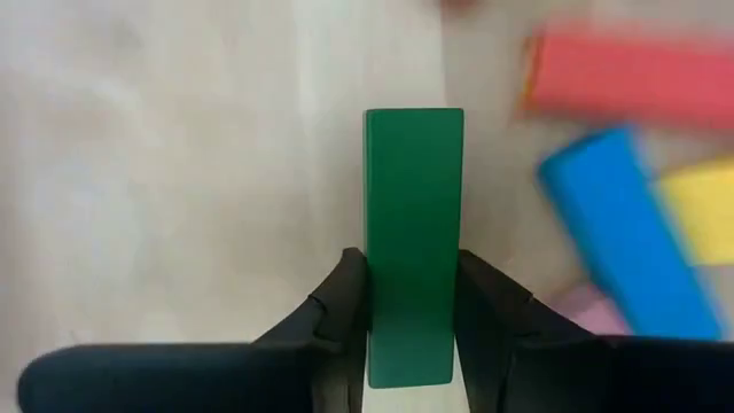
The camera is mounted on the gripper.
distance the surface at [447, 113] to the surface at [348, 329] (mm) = 54
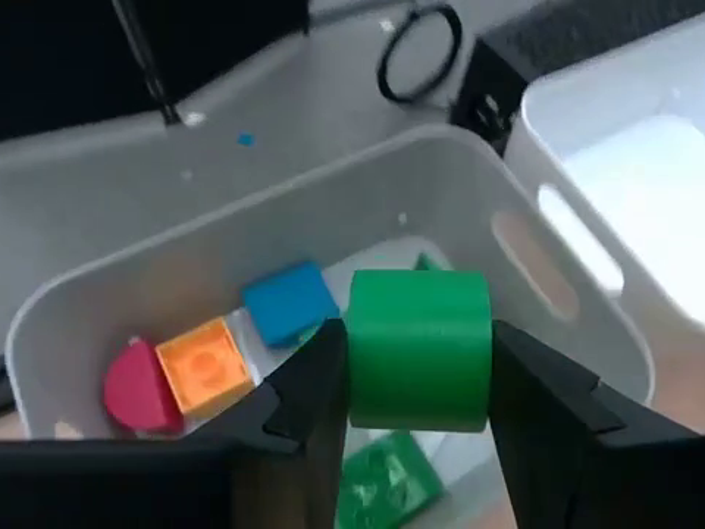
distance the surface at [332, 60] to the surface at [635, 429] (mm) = 1501
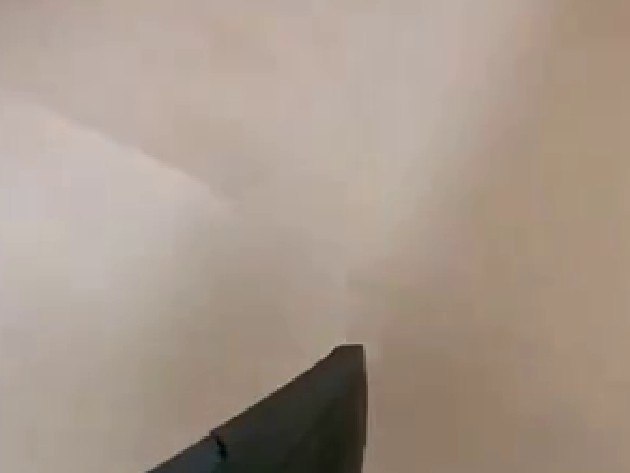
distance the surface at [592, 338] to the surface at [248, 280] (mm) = 93
